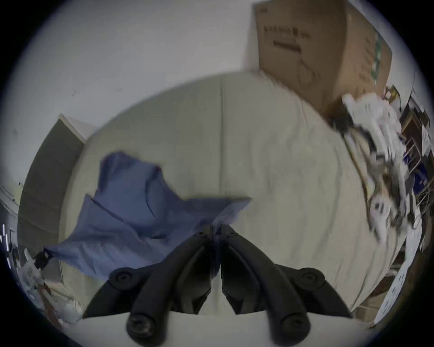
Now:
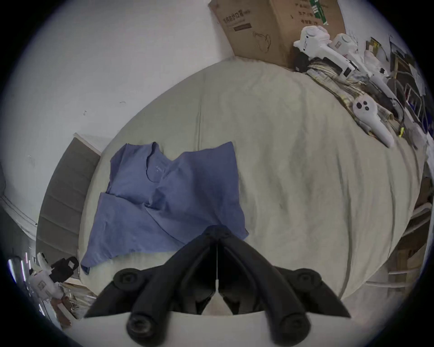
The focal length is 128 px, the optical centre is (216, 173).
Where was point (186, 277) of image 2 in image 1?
on the gripper
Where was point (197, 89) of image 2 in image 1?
[218, 109]
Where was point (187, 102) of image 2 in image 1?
[205, 128]
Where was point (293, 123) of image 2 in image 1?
[325, 219]
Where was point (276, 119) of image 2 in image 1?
[313, 212]
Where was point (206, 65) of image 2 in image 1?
[225, 71]
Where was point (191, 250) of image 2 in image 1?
on the gripper
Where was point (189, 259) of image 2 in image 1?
on the gripper
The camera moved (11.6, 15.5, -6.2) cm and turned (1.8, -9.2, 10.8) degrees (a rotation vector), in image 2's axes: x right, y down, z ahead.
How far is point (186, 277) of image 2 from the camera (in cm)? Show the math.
Match in image 1: it moves with the camera, so can't triangulate
Depth by eye: about 5.0 cm
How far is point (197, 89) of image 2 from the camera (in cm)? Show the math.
Match in image 1: (218, 109)
Lens distortion: too large to triangulate
Depth by eye: about 48.8 cm
